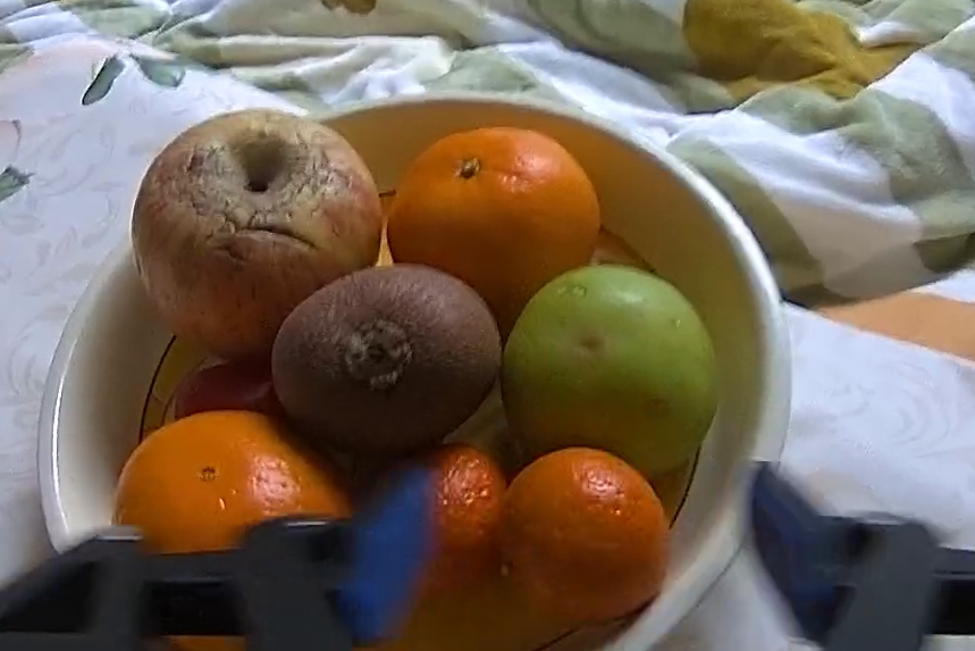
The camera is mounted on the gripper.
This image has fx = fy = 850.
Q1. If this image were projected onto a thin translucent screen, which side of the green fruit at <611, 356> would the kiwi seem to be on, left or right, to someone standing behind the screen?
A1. Right.

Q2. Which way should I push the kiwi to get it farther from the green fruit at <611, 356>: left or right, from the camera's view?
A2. Left.

